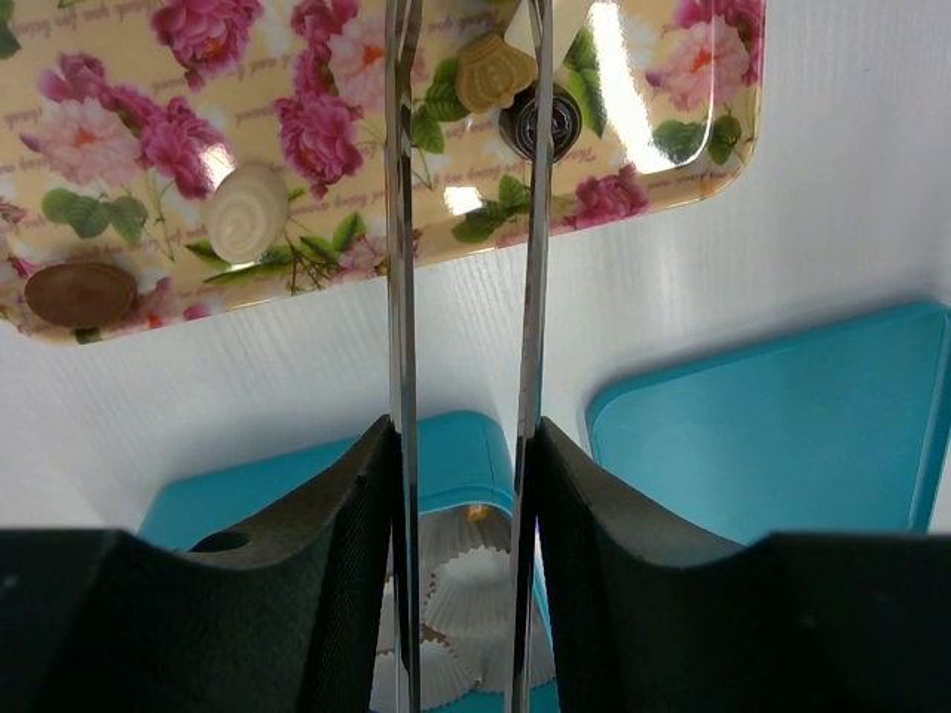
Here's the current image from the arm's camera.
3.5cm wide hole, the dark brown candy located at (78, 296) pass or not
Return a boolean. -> true
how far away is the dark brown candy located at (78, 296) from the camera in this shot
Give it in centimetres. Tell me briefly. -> 21.5cm, roughly.
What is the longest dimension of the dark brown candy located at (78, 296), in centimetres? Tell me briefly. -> Estimated 3.8cm.
